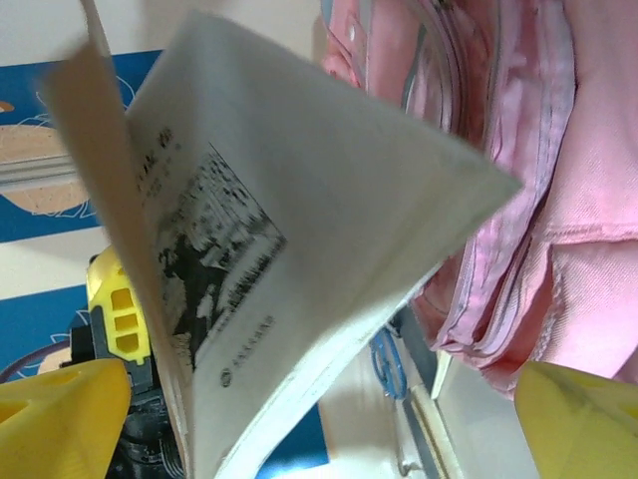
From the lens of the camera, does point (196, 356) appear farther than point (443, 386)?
No

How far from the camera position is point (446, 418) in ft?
1.503

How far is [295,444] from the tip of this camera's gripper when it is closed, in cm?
70.6

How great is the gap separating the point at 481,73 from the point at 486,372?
0.171 m

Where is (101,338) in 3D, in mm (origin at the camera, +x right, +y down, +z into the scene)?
(-108, 49, 194)

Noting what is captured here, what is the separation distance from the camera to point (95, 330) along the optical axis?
19.2 centimetres

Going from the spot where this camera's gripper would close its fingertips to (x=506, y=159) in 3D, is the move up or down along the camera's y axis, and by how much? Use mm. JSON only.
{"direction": "up", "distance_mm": 65}

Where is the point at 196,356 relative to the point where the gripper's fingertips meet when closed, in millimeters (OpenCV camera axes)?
(-43, 7, 41)

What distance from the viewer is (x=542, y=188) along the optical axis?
0.506ft

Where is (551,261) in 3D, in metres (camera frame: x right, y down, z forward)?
(0.096, 0.009, 0.160)

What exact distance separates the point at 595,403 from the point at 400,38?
20.6 cm

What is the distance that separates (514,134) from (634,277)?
0.072m

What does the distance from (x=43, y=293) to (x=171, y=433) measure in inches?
24.92

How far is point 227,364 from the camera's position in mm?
124

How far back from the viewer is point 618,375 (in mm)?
193

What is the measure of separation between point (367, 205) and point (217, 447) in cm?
8.6

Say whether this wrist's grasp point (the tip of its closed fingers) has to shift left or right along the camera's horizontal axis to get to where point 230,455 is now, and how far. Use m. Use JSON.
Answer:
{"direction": "left", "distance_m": 0.026}

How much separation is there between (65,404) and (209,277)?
0.073m

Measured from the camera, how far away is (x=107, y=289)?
190 millimetres

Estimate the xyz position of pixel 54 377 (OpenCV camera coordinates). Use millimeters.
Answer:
(-55, 29, 81)

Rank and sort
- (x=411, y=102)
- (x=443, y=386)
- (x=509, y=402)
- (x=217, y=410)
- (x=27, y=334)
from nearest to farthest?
(x=217, y=410)
(x=411, y=102)
(x=509, y=402)
(x=443, y=386)
(x=27, y=334)

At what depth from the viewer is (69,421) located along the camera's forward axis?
0.243 feet

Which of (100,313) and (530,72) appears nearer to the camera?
(530,72)

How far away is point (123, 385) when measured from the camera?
0.093 meters

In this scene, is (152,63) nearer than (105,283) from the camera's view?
No

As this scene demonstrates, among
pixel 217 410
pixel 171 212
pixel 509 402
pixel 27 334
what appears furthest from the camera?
pixel 27 334

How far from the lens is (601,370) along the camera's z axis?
6.72 inches
